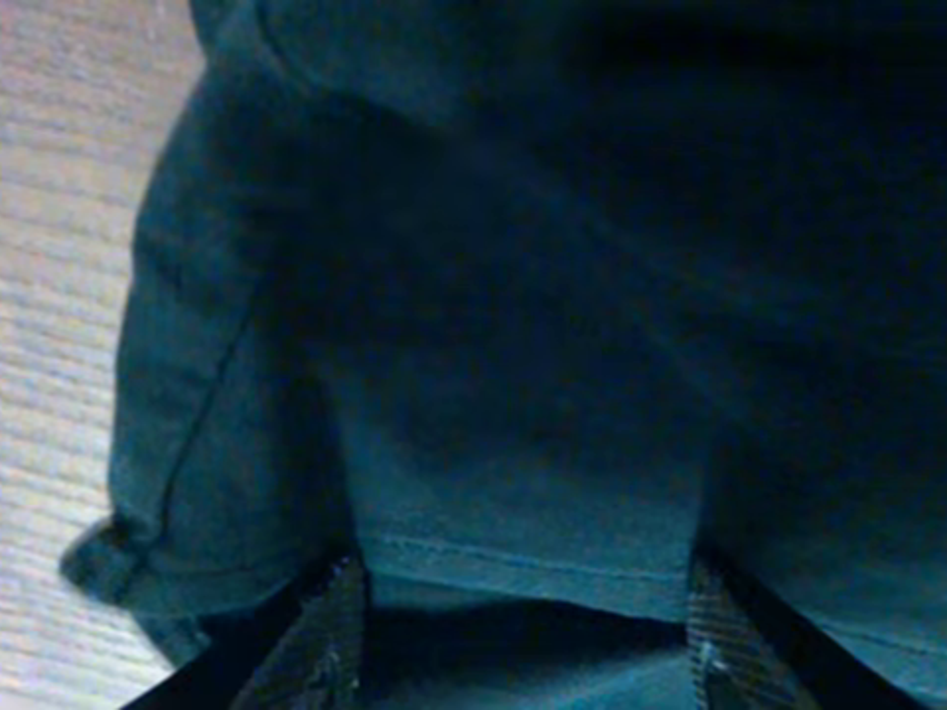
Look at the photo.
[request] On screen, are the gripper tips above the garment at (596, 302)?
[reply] no
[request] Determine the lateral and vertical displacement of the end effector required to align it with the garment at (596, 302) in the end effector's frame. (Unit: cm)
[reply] 1.3 centimetres right, 3.9 centimetres up
